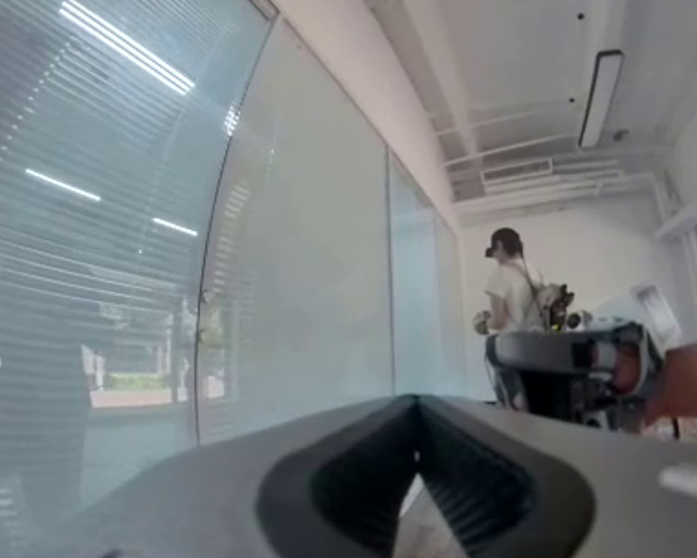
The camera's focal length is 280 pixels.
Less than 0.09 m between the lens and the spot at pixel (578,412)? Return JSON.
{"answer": false}
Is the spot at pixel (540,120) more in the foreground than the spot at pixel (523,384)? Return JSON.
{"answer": false}
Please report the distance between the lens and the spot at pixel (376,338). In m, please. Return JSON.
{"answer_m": 1.373}
